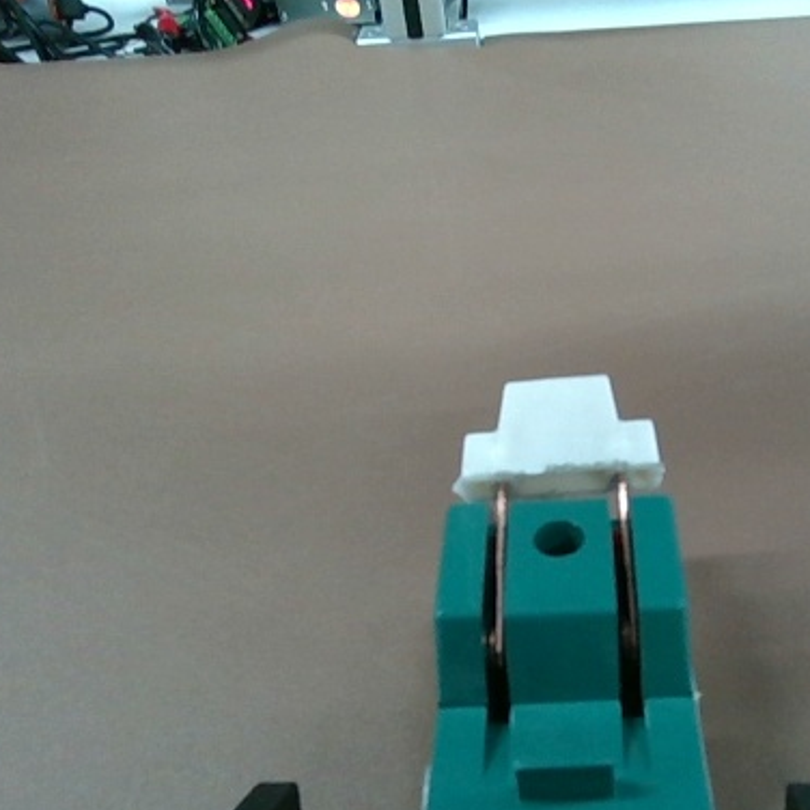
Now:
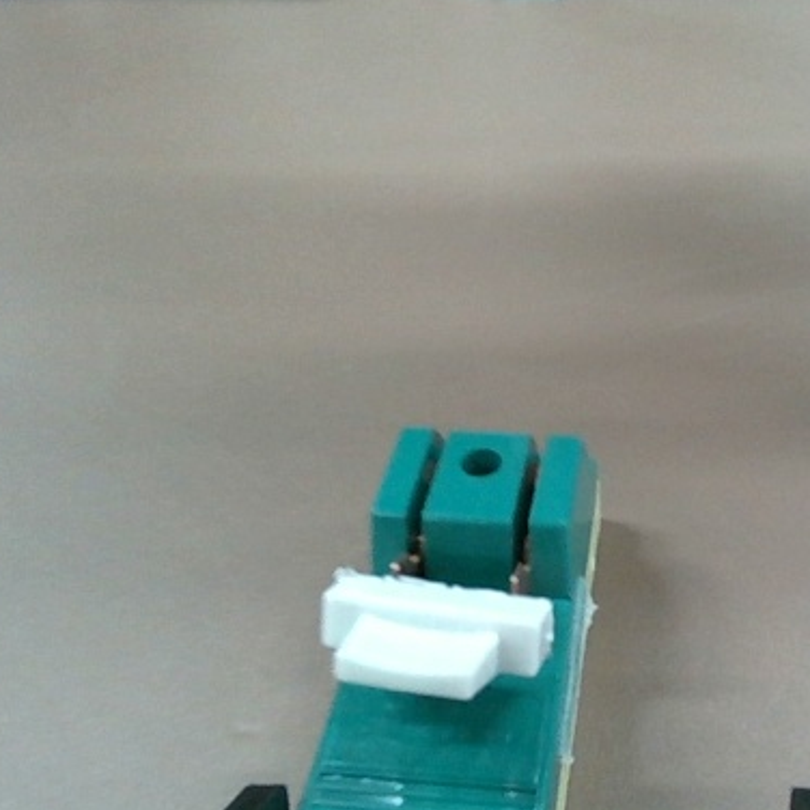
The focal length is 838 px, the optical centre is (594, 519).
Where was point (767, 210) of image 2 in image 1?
[752, 236]
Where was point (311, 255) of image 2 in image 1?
[264, 319]
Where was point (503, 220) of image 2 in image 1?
[473, 267]
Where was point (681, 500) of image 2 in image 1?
[748, 555]
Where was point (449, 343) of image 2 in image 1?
[442, 402]
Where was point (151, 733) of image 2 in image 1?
out of view
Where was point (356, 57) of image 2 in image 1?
[278, 113]
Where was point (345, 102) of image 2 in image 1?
[274, 158]
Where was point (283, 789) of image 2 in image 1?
on the gripper
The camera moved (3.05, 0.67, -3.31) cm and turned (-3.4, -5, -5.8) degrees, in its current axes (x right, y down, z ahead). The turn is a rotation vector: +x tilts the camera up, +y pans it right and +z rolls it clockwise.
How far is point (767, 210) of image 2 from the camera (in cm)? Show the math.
Same point in image 1: (752, 236)
Lens distortion: small
With the camera's turn undone = (752, 236) rotated by (3.4, 5, 5.8) degrees = (865, 195)
Disparity in x = 865 - 767 = 98 px
Pixels from centre = 865 - 594 = 271 px
Depth = (focal length * move right - pixels from centre * move ahead) / disparity = (838 * 3.05 - 271 * (-3.31)) / 98 = (2555.9 - (-897.01)) / 98 = 3452.91 / 98 = 35.2 cm
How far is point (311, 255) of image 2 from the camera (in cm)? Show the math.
Same point in image 1: (264, 319)
Lens distortion: small
With the camera's turn undone = (264, 319) rotated by (3.4, 5, 5.8) degrees = (365, 244)
Disparity in x = 365 - 311 = 54 px
Pixels from centre = 365 - 594 = -229 px
Depth = (focal length * move right - pixels from centre * move ahead) / disparity = (838 * 3.05 - (-229) * (-3.31)) / 54 = (2555.9 - 757.99) / 54 = 1797.91 / 54 = 33.3 cm
